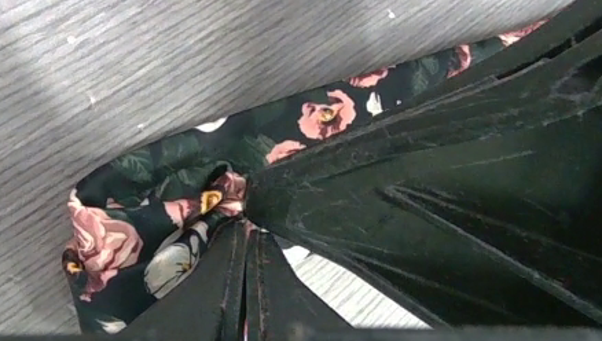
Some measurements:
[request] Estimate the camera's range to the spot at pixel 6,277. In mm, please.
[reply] 129 mm
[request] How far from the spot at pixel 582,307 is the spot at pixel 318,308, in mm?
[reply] 53 mm
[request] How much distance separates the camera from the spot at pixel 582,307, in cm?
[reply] 11.2 cm
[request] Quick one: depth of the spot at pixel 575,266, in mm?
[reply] 116 mm
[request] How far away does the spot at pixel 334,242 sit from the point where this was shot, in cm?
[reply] 13.8 cm
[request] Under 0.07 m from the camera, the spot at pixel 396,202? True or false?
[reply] false
